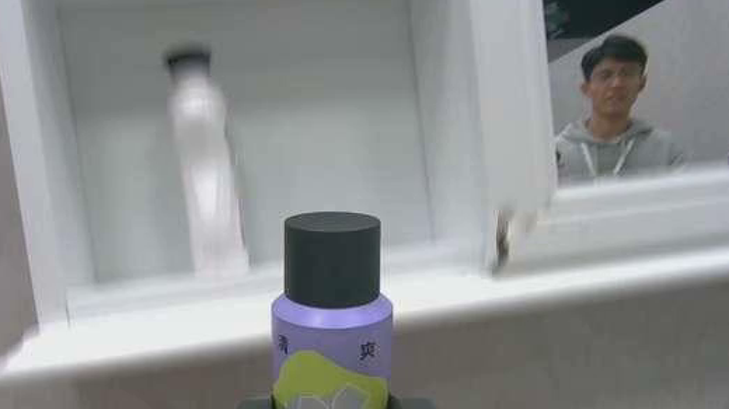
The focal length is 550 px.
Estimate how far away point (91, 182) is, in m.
0.406
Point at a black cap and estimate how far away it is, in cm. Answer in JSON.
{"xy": [194, 53], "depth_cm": 35.4}
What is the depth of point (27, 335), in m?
0.412
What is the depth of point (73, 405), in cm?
41.9
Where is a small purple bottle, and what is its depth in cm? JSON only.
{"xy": [331, 315], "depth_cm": 18.3}
